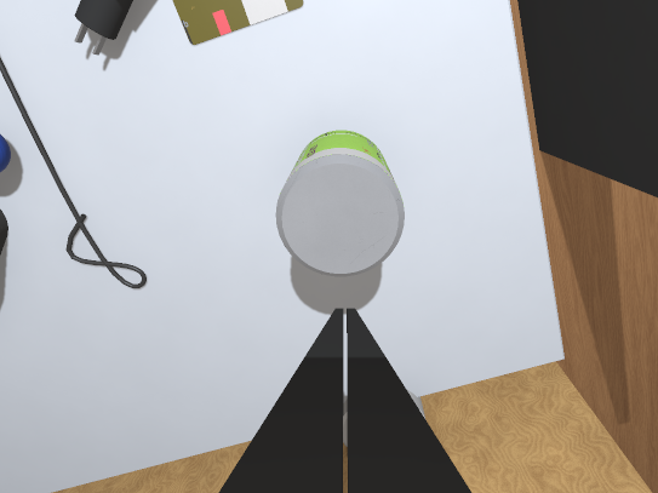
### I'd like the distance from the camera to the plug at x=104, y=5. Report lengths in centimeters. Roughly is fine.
27 cm.

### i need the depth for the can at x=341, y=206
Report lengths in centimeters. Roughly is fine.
23 cm.

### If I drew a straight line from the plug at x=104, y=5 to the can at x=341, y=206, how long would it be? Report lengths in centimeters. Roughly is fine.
21 cm.

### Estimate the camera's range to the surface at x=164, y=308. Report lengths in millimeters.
387 mm.

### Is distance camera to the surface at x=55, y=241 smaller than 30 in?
Yes.

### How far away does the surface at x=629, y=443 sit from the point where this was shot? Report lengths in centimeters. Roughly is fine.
140 cm.

